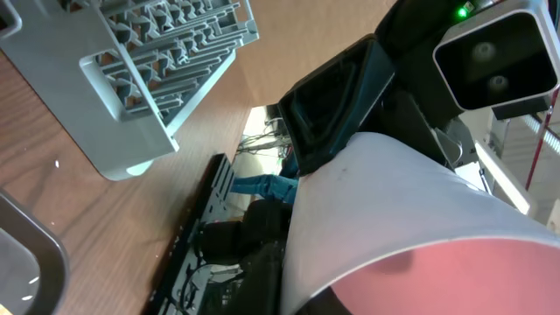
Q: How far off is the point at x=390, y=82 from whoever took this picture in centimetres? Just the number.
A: 15.2
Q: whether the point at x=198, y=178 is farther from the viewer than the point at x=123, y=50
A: yes
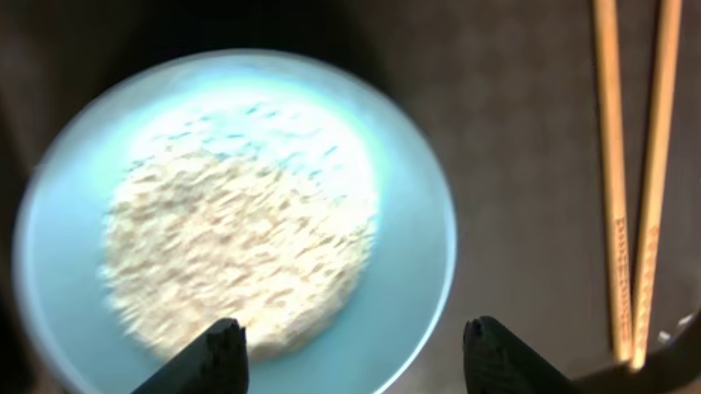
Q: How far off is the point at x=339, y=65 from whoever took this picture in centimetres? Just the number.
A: 17.5
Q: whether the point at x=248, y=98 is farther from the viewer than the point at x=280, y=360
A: no
